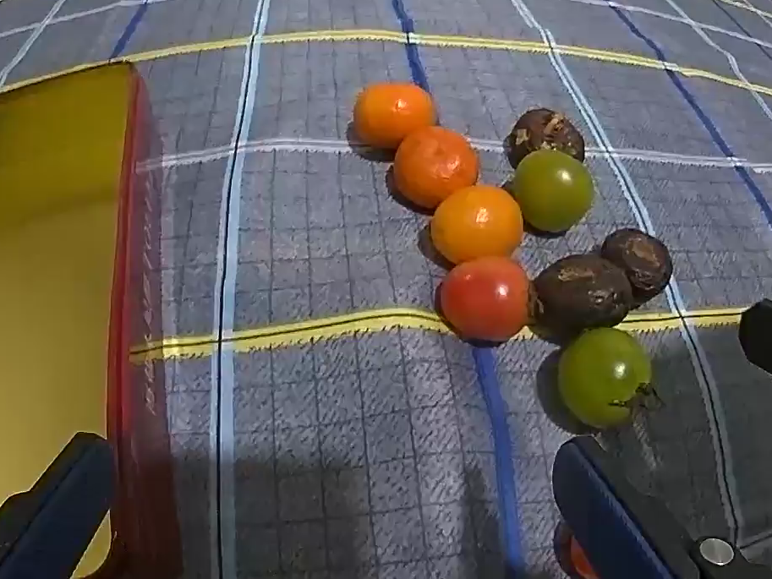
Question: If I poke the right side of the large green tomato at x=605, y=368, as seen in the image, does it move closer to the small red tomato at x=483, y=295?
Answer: yes

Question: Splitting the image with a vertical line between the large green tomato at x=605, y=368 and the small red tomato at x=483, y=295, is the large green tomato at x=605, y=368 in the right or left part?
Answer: right

